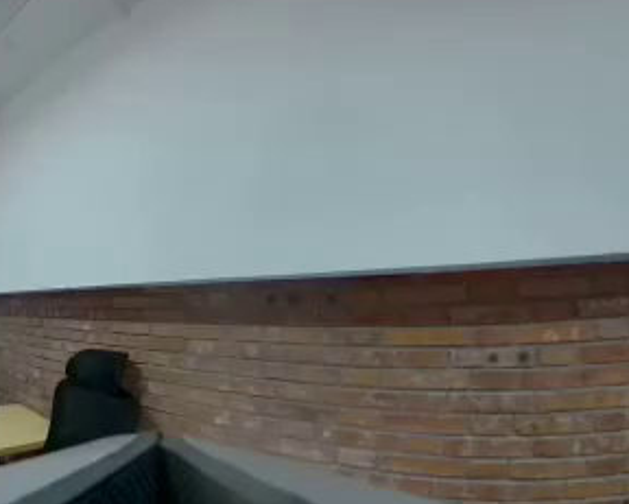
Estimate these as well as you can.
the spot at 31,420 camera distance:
42.2 inches
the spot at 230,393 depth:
40.9 inches
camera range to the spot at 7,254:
51.1 inches
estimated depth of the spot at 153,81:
49.7 inches
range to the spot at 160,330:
45.4 inches
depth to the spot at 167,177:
44.2 inches
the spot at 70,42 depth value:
59.7 inches
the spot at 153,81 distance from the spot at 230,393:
52.8 inches
